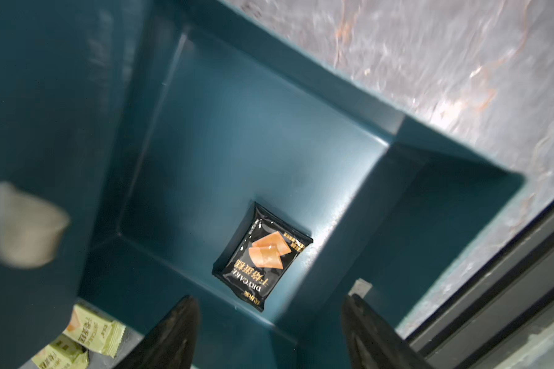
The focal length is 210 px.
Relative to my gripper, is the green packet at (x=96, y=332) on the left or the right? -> Should be left.
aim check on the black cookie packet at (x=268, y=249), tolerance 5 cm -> Yes
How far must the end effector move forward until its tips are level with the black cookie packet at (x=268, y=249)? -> Still 2.3 in.
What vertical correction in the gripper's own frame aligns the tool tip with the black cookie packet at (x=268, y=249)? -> Shift 0.9 in down.
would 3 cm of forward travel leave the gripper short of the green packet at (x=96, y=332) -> Yes
